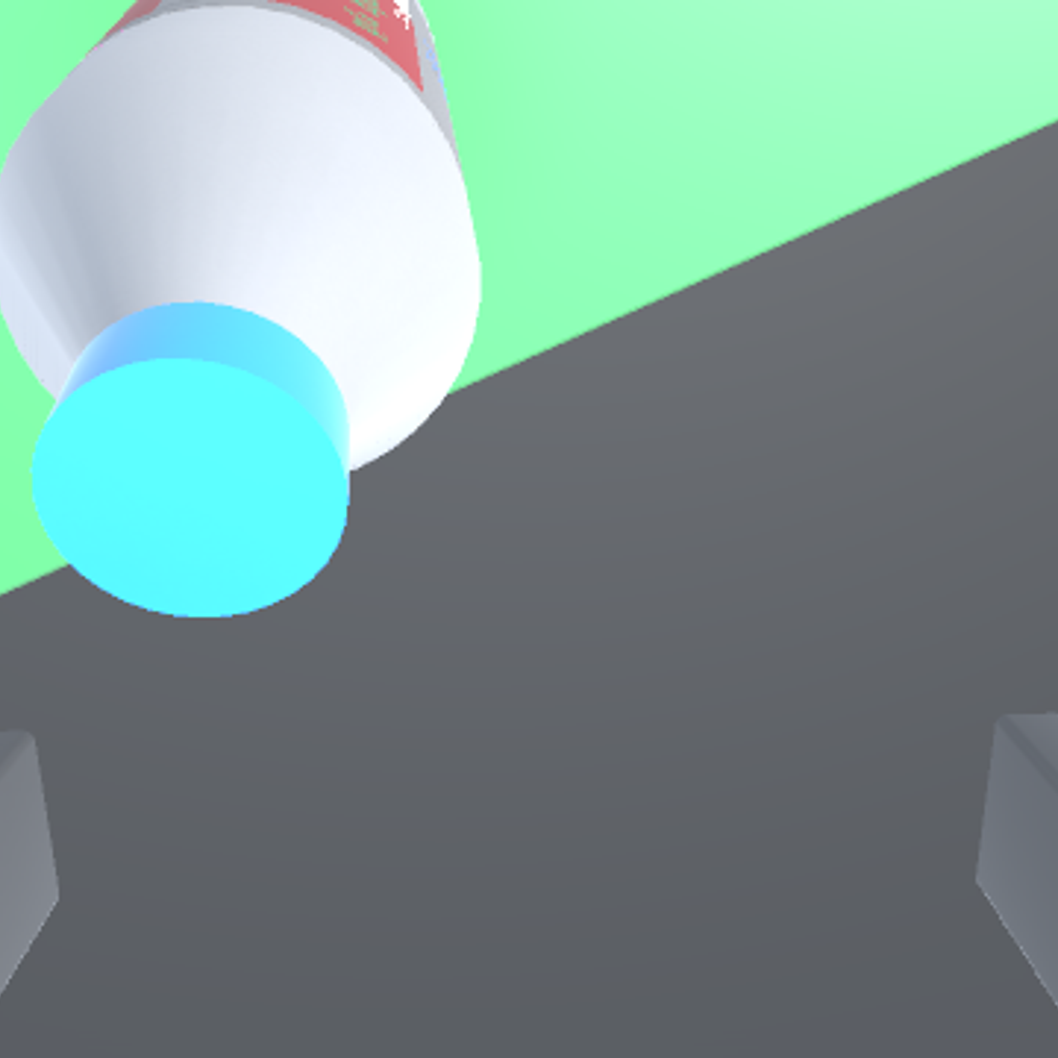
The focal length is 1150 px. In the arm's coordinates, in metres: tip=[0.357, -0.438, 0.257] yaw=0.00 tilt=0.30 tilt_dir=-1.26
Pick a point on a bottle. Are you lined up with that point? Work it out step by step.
Bottle: pixel (248, 213)
Where the gripper would land: (436, 214)
Error right in the image ~ -0.025 m
Error up in the image ~ 0.051 m
Image right, in the arm's axes = (cos(yaw), sin(yaw)) = (cos(0.00), sin(0.00)) = (1.000, 0.000)
Image up, in the arm's axes = (-sin(yaw), cos(yaw)) = (0.000, 1.000)
Move = error right * image right + error up * image up = -0.025 * (1.000, 0.000) + 0.051 * (0.000, 1.000) = (-0.025, 0.051) m
Target = tip + move = (0.357, -0.438) + (-0.025, 0.051) = (0.332, -0.387) m
Length of the move = sqrt((-0.025)**2 + 0.051**2) = 0.057 m
Lined up (within 0.02 m)? 0.057 >= 0.02, so no
